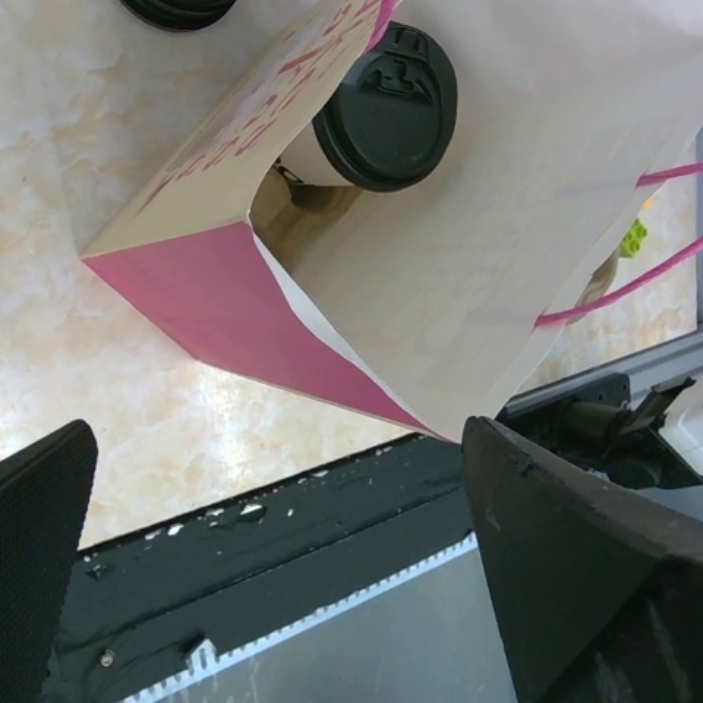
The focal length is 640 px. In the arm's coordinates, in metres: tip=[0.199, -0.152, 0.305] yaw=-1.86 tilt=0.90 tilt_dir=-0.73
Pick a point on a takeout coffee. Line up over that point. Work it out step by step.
Takeout coffee: pixel (384, 107)
Spot straight below the gripper: (61, 346)
Offset right in the picture ≈ 0.142 m
Offset up in the picture ≈ 0.132 m
Picture right, in the arm's axes = (cos(yaw), sin(yaw)) = (cos(-1.86), sin(-1.86)) = (-0.285, -0.958)
Picture up, in the arm's axes = (-sin(yaw), cos(yaw)) = (0.958, -0.285)
Move = offset right × picture right + offset up × picture up = 0.142 × (-0.285, -0.958) + 0.132 × (0.958, -0.285) = (0.086, -0.174) m
Goal = tip + move = (0.199, -0.152) + (0.086, -0.174) = (0.285, -0.326) m
Distance to move = √(0.086² + (-0.174)²) = 0.194 m
Already lined up (within 0.02 m)? 0.194 ≥ 0.02, so no
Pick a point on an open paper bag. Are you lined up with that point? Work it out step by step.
Open paper bag: pixel (467, 249)
Spot straight below the gripper: (61, 346)
Offset right in the picture ≈ 0.153 m
Offset up in the picture ≈ 0.055 m
Picture right, in the arm's axes = (cos(yaw), sin(yaw)) = (cos(-1.86), sin(-1.86)) = (-0.285, -0.958)
Picture up, in the arm's axes = (-sin(yaw), cos(yaw)) = (0.958, -0.285)
Move = offset right × picture right + offset up × picture up = 0.153 × (-0.285, -0.958) + 0.055 × (0.958, -0.285) = (0.009, -0.162) m
Goal = tip + move = (0.199, -0.152) + (0.009, -0.162) = (0.208, -0.314) m
Distance to move = √(0.009² + (-0.162)²) = 0.162 m
Lined up (within 0.02 m)? 0.162 ≥ 0.02, so no
